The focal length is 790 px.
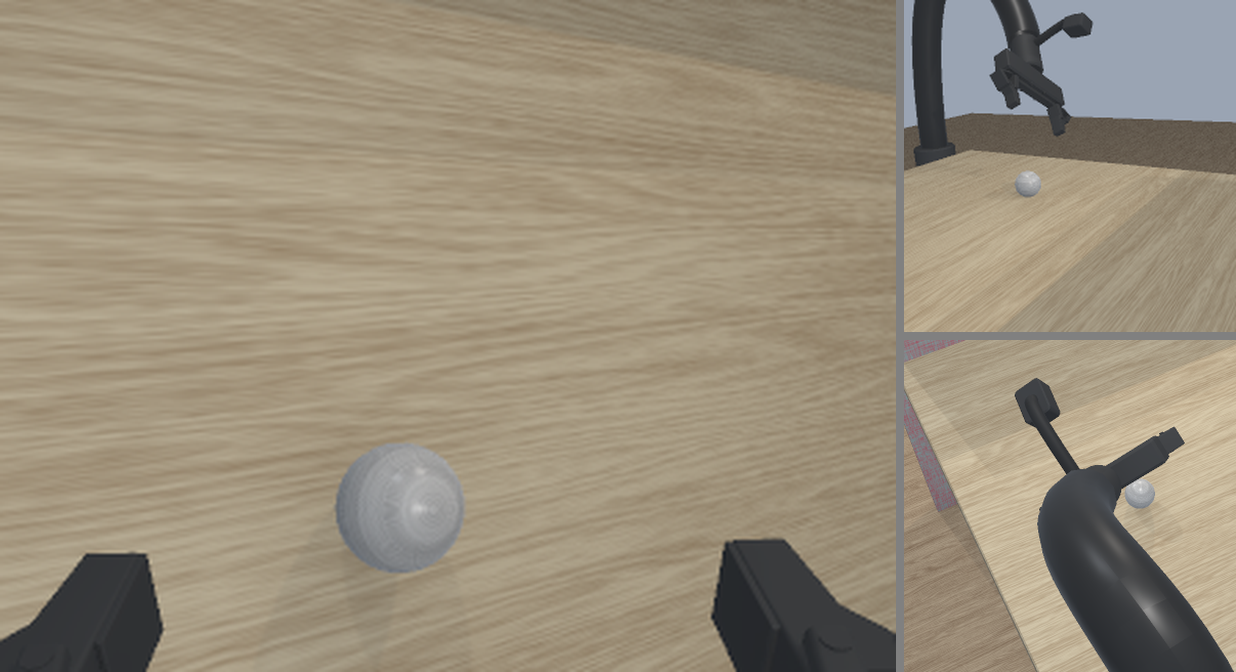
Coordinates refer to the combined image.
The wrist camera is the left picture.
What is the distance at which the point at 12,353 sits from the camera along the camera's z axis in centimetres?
21.0

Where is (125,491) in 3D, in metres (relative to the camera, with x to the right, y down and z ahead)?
(-0.090, 0.044, 0.219)

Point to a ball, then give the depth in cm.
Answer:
(401,508), 22.2 cm

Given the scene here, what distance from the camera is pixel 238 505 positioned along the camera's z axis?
23.5 cm

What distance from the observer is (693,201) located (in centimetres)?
36.7

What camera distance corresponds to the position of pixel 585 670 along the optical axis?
0.296m

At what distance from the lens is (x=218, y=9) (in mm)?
256

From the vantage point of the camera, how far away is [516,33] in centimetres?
32.3

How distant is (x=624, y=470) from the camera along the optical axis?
1.054 feet

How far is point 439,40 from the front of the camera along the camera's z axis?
0.301 meters

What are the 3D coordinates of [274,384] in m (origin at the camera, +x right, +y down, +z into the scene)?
(-0.054, 0.015, 0.247)

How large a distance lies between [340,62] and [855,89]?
0.326 meters
